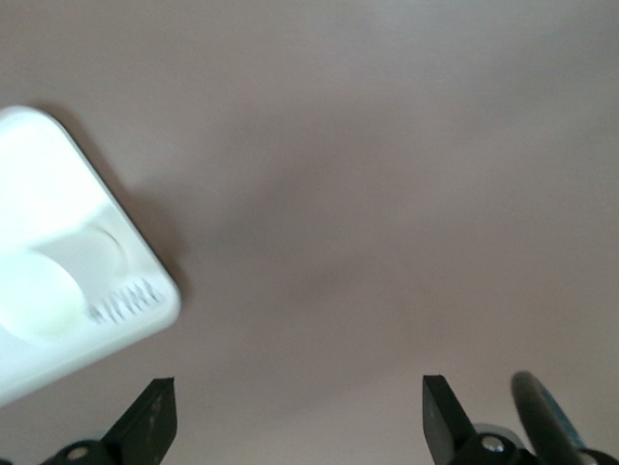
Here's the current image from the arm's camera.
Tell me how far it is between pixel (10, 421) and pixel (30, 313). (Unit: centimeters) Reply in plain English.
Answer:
approx 24.2 cm
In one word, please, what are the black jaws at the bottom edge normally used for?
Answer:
Gripping
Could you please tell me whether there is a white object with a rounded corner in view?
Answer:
Yes, there is a white object with a rounded corner.
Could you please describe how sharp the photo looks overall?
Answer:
Soft and slightly blurry
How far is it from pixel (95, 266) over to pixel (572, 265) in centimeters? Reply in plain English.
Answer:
My estimate is 41.1 cm.
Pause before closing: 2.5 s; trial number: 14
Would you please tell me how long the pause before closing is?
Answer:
2.5 s
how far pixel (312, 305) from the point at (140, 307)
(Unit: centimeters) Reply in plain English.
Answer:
Best guess: 16.4 cm.
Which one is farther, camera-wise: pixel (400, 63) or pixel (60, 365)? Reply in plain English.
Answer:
Pixel (60, 365), by depth.
